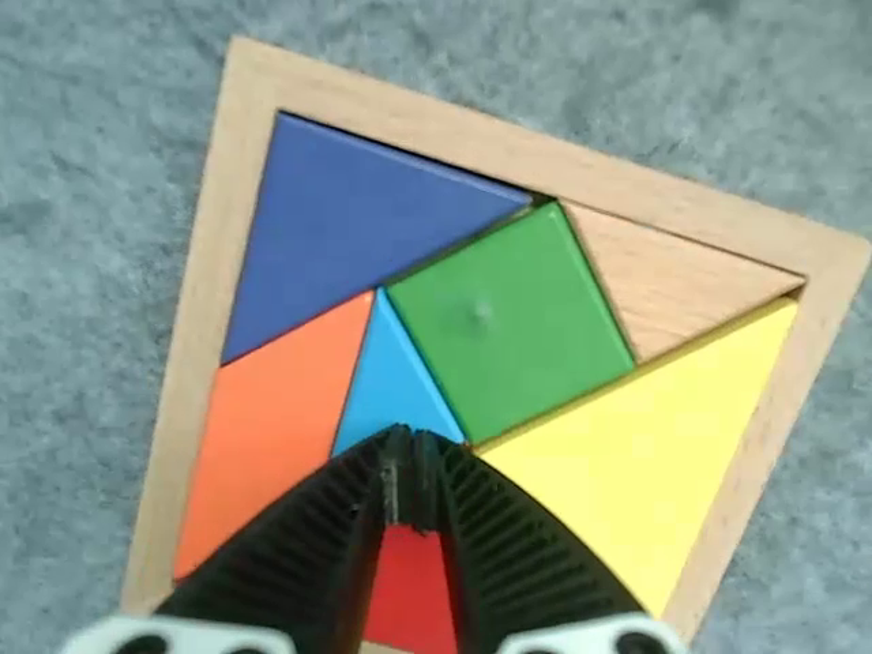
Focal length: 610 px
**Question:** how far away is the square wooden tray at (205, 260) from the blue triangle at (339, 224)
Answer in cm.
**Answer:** 2.6 cm.

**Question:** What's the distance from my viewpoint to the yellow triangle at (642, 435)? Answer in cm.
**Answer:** 11.9 cm.

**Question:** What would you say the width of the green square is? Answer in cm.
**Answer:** 3.4 cm.

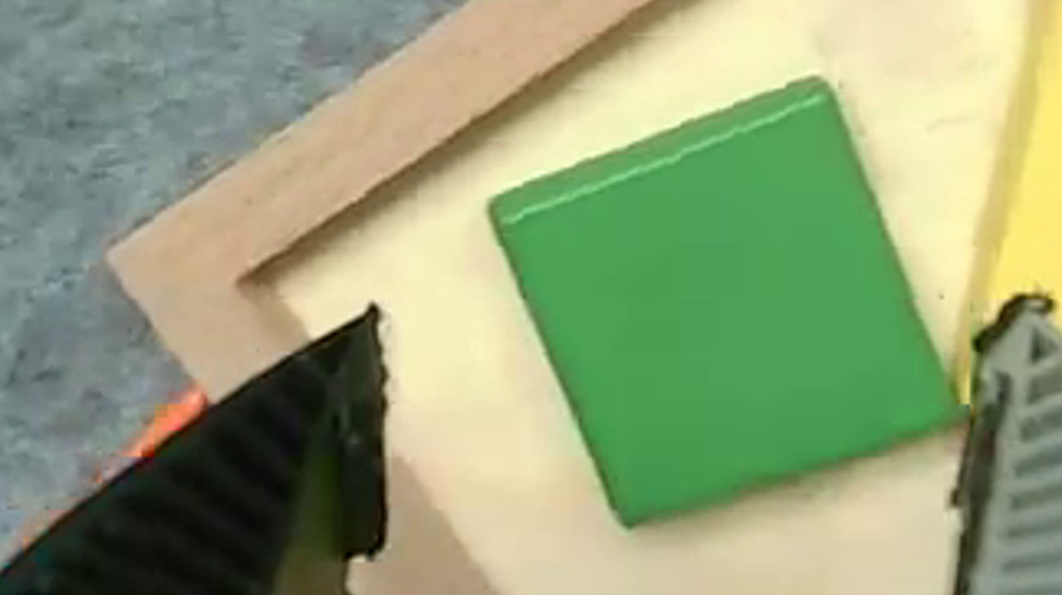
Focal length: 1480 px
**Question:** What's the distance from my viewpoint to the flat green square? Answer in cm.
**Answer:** 14.2 cm.

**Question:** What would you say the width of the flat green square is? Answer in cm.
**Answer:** 3.4 cm.

